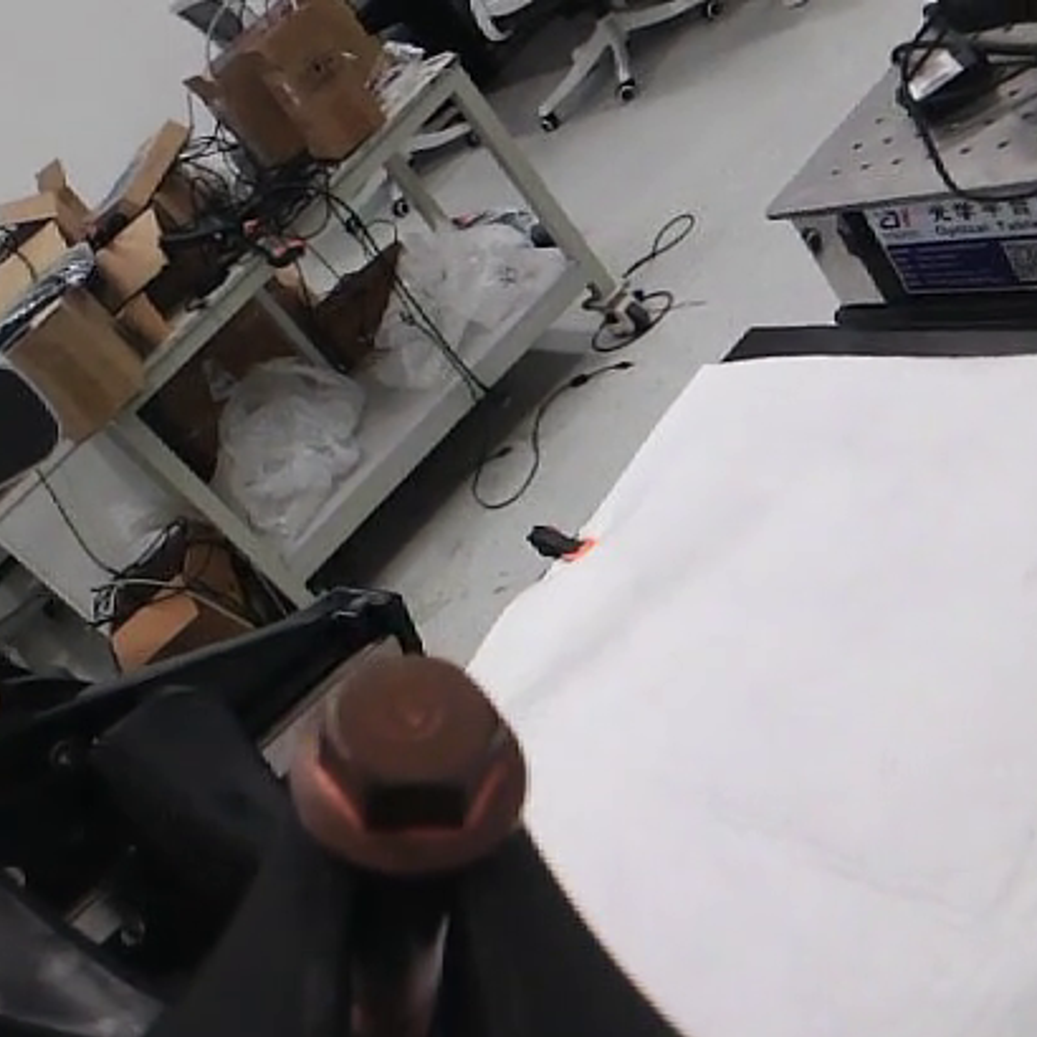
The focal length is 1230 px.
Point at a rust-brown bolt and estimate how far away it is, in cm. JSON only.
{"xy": [413, 772], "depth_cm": 9.9}
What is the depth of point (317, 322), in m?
3.011
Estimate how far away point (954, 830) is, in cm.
48.2
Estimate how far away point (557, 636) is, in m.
0.742
